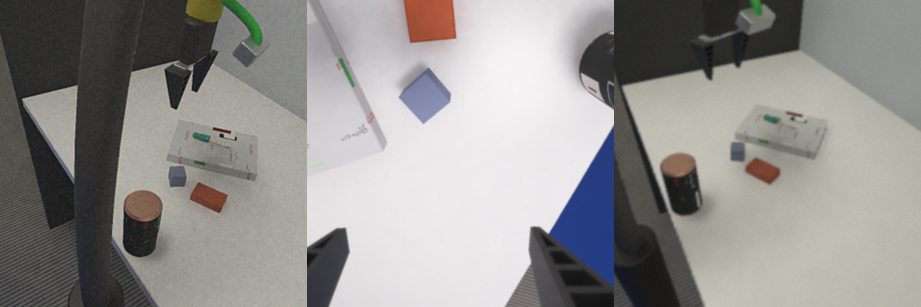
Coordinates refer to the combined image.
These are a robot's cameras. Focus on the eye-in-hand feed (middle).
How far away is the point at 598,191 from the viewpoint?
0.903 meters

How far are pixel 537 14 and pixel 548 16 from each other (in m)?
0.011

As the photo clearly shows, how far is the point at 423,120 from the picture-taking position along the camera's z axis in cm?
32.8

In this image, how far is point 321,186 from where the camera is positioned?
394 millimetres

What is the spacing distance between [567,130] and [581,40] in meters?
0.092

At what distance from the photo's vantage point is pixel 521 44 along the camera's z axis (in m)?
0.334

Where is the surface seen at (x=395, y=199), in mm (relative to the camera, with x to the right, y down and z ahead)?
(-76, 54, 401)

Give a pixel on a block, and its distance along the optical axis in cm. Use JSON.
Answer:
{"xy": [429, 14], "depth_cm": 30.2}

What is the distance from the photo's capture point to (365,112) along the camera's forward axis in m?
0.339

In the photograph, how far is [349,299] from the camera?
0.462m

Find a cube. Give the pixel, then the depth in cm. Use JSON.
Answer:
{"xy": [425, 96], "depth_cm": 31.9}

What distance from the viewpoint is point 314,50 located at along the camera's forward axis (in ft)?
1.022

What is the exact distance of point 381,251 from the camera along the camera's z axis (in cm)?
43.1

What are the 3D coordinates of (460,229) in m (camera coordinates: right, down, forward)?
(0.000, 0.093, 0.419)

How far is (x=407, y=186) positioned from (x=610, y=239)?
0.592m

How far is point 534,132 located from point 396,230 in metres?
0.202
